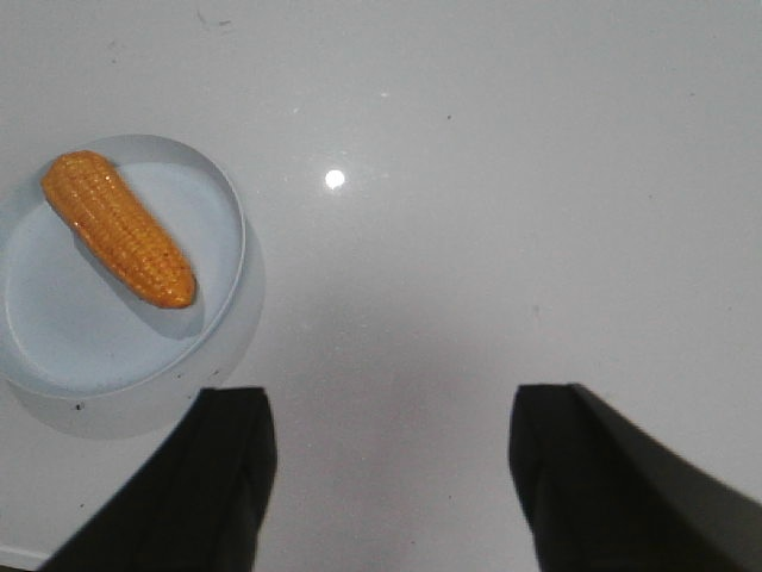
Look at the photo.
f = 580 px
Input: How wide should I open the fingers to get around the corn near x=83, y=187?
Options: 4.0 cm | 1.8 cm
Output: 4.0 cm
